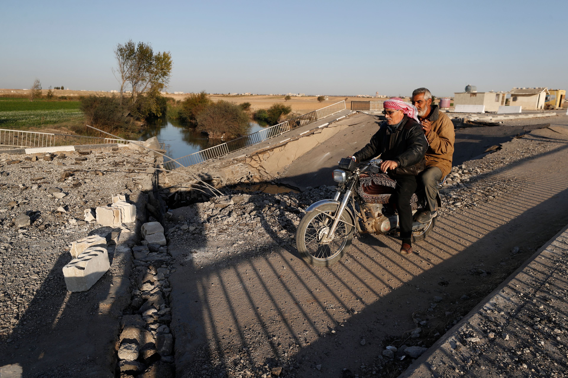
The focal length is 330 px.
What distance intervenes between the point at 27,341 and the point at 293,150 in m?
17.0

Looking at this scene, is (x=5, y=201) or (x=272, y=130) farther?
(x=272, y=130)

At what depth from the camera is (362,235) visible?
5250 millimetres

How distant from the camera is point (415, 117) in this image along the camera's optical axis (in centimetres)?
423

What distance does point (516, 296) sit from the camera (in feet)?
9.62

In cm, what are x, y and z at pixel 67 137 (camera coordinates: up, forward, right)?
(237, 1509, -1001)

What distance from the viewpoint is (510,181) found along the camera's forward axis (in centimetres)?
790

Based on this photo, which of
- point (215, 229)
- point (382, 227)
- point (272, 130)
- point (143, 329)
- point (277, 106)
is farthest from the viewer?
point (277, 106)

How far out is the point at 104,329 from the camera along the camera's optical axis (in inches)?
118

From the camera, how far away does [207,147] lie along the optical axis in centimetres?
3278

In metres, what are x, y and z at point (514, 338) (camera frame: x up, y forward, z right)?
(-1.11, 2.43, 1.71)

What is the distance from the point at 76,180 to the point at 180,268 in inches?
210

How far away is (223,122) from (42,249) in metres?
35.8

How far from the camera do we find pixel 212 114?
39812 mm

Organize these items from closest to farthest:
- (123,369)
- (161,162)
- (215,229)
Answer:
1. (123,369)
2. (215,229)
3. (161,162)

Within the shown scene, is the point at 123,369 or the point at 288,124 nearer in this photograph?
the point at 123,369

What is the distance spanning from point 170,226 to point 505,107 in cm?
4515

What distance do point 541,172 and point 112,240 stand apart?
33.3ft

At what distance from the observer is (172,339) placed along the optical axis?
3.10m

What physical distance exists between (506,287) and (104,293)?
13.4ft

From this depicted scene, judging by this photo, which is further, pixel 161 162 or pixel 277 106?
pixel 277 106

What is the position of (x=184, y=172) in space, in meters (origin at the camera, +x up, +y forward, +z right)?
(0.80, 15.38, -4.70)

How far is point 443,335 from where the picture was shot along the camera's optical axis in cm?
255
